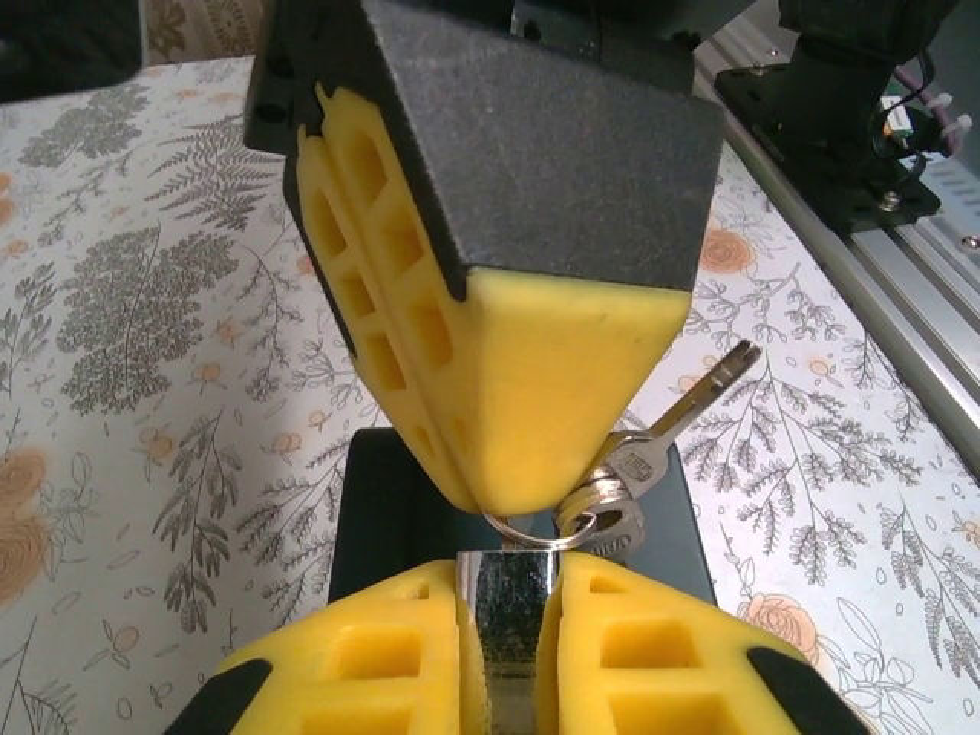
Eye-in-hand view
How far does the silver padlock at column 507, row 601 sit from the gripper fingertips (m)? Return JSON.
=> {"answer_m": 0.016}
